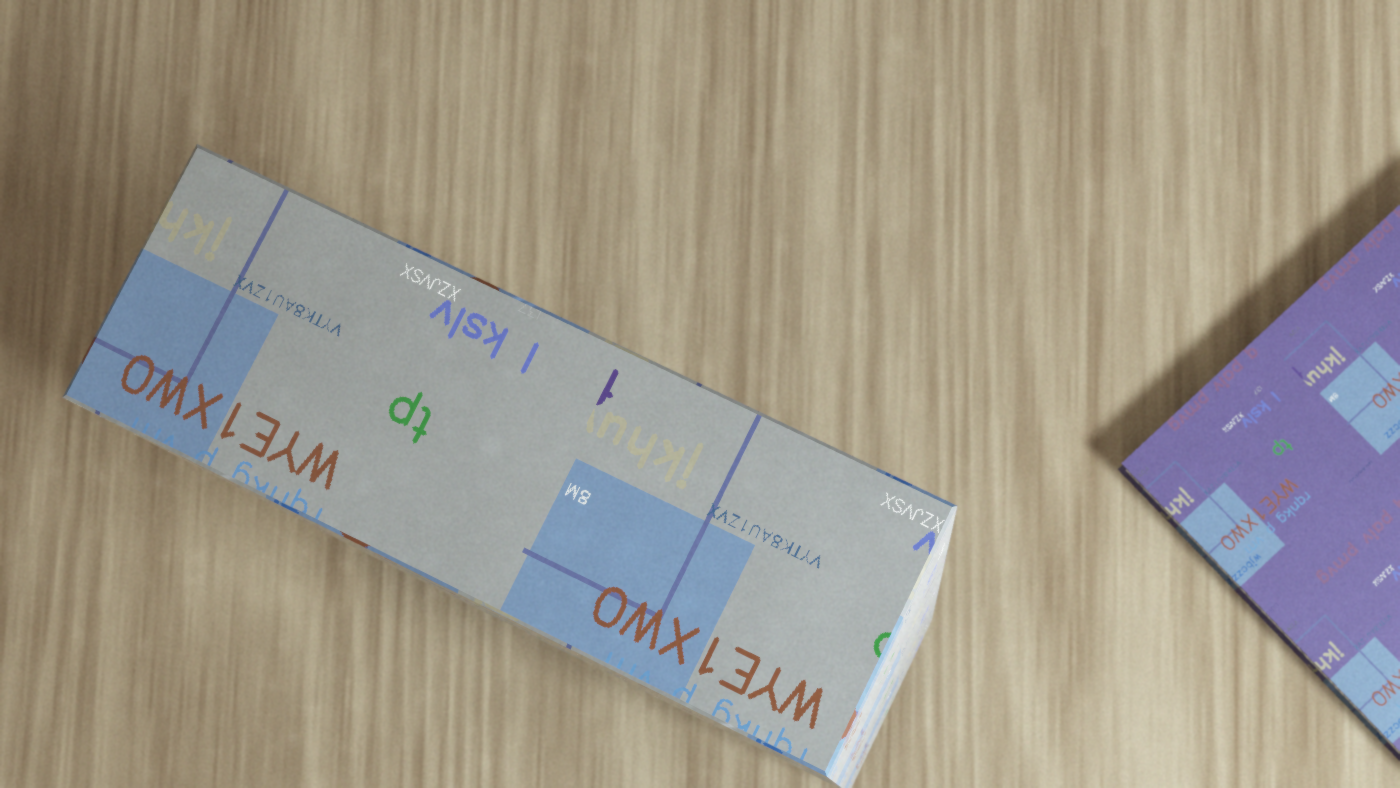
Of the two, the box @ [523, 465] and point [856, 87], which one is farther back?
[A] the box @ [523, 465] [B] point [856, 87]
[B]
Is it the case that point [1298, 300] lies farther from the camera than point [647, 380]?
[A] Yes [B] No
[A]
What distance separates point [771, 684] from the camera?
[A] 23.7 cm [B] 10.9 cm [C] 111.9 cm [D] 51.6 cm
[D]
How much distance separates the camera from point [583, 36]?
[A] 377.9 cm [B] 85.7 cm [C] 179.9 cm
[B]
